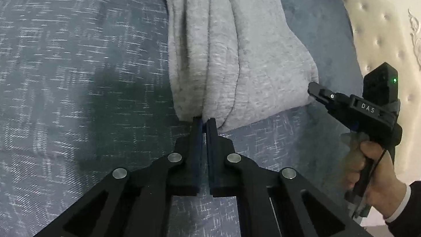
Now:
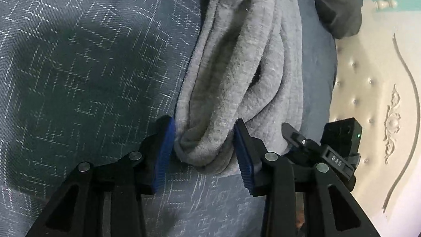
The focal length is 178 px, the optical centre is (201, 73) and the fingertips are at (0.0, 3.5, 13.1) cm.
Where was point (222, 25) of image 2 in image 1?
[178, 10]
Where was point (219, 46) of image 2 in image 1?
[183, 25]
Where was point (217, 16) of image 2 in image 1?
[174, 6]
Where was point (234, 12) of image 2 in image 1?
out of view
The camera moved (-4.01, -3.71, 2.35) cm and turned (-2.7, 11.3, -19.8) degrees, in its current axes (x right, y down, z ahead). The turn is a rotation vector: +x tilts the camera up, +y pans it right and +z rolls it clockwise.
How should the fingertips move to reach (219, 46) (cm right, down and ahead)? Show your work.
Same point in image 1: (183, 25)
Lens distortion: small
Corrected for the turn = (183, 25) rotated by (2.7, -11.3, 19.8) degrees = (167, 5)
Shift in x = 167 − 219 = -52 px
Pixels from centre = 167 − 201 = -34 px
Depth = (focal length × move right − pixels from centre × move ahead) ÷ shift = (178 × (-4.01) − (-34) × 2.35) ÷ (-52) = (-713.78 − (-79.9)) ÷ (-52) = -633.88 ÷ (-52) = 12.2 cm
Right of the camera = (x − centre x) × depth ÷ focal length = (219 − 201) × 12.2 ÷ 178 = 1.2 cm
Down from the camera = (y − centre y) × depth ÷ focal length = (46 − 73) × 12.2 ÷ 178 = -1.9 cm
From the fingertips = (right, down, depth) − fingertips = (1.2, -1.9, 12.2) − (0.0, 3.5, 13.1) = (1.2, -5.4, -0.9) cm
Between the fingers? no
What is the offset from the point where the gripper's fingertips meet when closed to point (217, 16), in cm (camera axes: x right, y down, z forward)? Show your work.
Same point in image 1: (174, 6)
Lens distortion: small
Corrected for the turn = (174, 6) rotated by (2.7, -11.3, 19.8) degrees = (164, -18)
Shift in x = 164 − 217 = -53 px
Pixels from centre = 164 − 201 = -37 px
Depth = (focal length × move right − pixels from centre × move ahead) ÷ shift = (178 × (-4.01) − (-37) × 2.35) ÷ (-53) = (-713.78 − (-86.95)) ÷ (-53) = -626.83 ÷ (-53) = 11.8 cm
Right of the camera = (x − centre x) × depth ÷ focal length = (217 − 201) × 11.8 ÷ 178 = 1.1 cm
Down from the camera = (y − centre y) × depth ÷ focal length = (16 − 73) × 11.8 ÷ 178 = -3.8 cm
From the fingertips = (right, down, depth) − fingertips = (1.1, -3.8, 11.8) − (0.0, 3.5, 13.1) = (1.1, -7.3, -1.3) cm
Between the fingers? no
